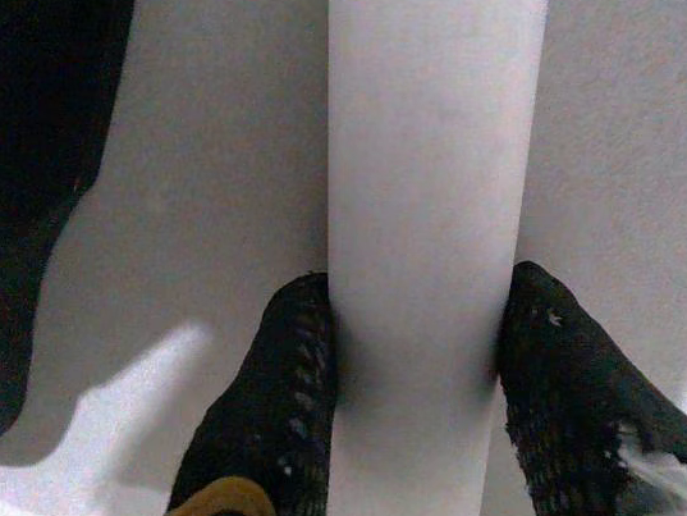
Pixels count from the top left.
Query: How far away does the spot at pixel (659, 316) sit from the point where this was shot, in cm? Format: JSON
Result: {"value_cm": 9.8}
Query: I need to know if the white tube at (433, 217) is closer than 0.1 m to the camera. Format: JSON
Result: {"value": true}
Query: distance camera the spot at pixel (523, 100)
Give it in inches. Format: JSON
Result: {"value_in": 2.8}
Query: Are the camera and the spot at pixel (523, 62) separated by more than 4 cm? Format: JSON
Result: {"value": true}
